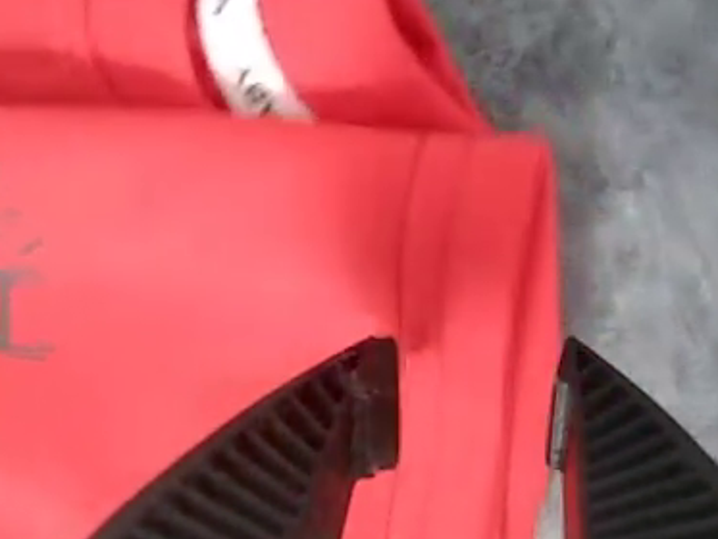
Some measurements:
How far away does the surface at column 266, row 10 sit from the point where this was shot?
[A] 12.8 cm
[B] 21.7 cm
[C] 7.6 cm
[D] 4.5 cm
[A]

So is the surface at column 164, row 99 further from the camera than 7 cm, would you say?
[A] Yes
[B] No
[A]

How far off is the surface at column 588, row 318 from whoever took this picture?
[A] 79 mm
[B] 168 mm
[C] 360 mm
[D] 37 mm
[B]

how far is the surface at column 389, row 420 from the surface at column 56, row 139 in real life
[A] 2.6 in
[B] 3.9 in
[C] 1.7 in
[A]

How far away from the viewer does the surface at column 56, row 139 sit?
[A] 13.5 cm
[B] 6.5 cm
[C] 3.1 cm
[A]

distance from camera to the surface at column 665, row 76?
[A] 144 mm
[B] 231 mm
[A]

